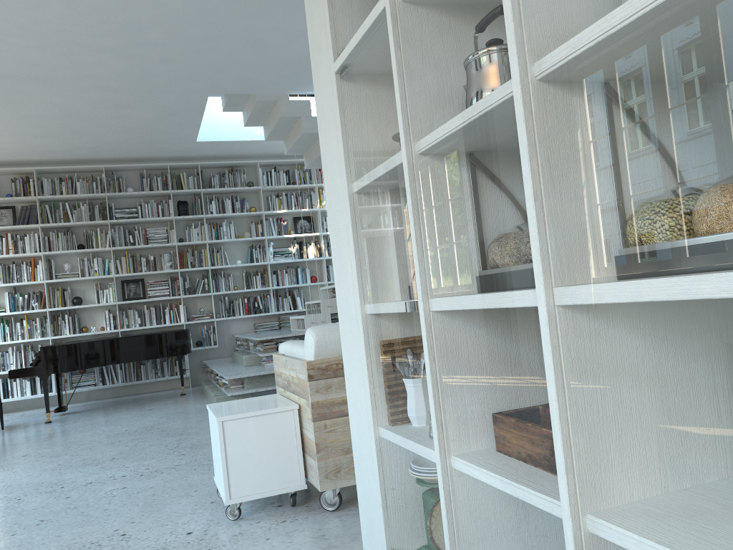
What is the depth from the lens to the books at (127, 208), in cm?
879.6
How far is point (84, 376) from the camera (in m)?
8.490
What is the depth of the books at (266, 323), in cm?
933.1
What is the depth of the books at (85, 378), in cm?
849.2
